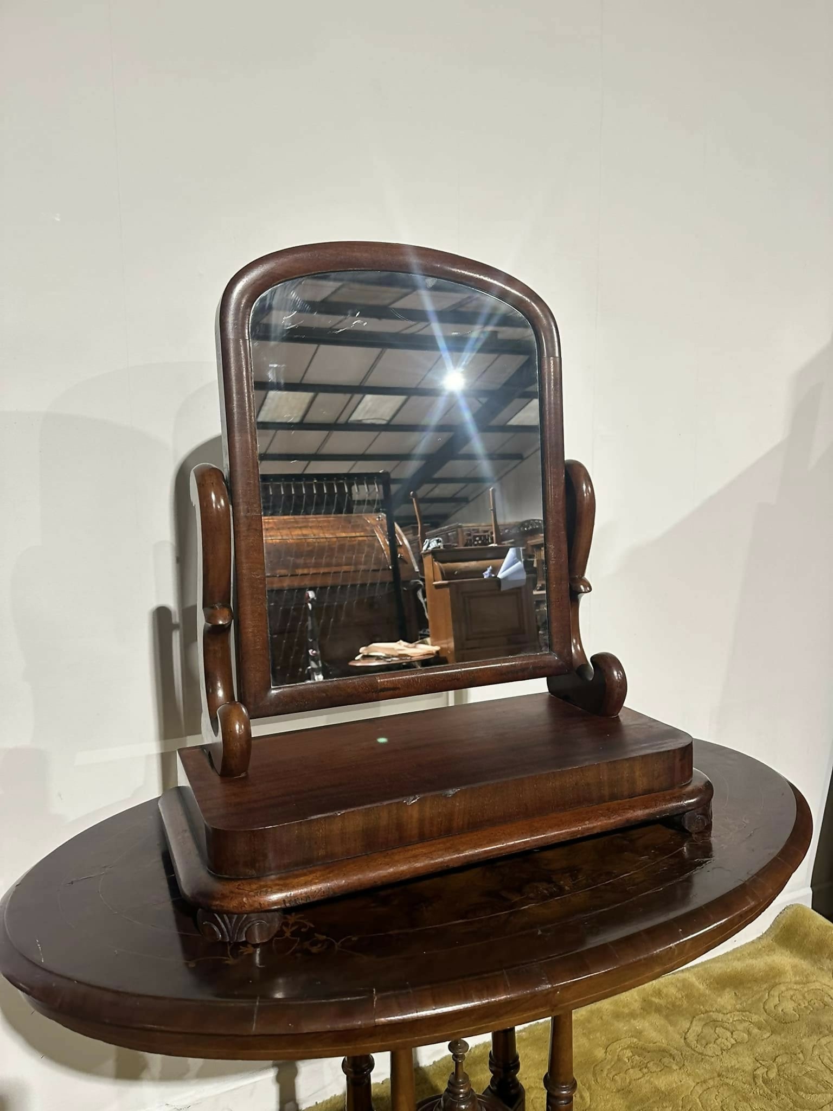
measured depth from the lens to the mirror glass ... 120.7 centimetres
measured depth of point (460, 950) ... 89.0 centimetres
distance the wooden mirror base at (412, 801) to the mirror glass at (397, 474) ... 40.0 centimetres
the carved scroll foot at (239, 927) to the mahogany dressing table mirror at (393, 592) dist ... 44.1 centimetres
